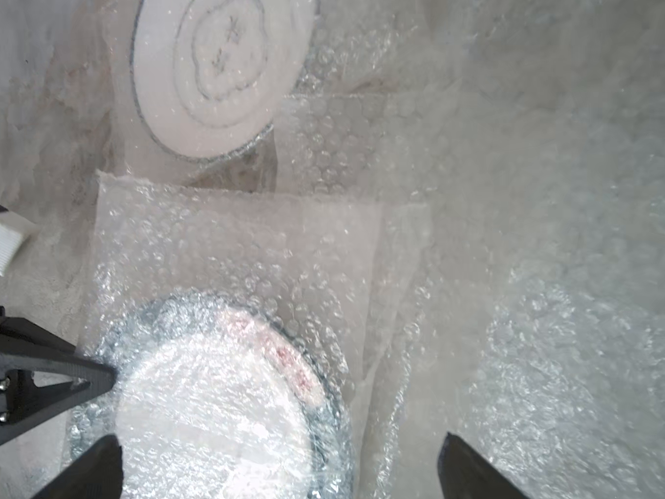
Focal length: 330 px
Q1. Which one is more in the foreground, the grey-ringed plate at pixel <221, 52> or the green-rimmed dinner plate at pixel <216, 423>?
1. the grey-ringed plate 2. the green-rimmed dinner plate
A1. 2. the green-rimmed dinner plate

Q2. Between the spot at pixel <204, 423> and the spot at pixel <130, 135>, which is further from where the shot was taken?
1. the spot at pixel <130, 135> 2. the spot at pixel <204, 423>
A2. 1. the spot at pixel <130, 135>

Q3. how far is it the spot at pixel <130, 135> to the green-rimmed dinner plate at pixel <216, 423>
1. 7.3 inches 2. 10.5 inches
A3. 2. 10.5 inches

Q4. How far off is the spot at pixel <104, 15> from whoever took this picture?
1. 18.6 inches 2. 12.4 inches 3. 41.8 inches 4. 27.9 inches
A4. 2. 12.4 inches

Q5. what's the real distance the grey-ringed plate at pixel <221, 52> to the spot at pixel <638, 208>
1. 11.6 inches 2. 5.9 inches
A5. 1. 11.6 inches

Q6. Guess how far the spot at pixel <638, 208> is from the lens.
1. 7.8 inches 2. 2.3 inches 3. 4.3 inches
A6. 1. 7.8 inches

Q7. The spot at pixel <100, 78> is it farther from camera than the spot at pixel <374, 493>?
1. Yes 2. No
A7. 1. Yes

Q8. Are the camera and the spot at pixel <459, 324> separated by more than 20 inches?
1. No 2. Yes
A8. 1. No

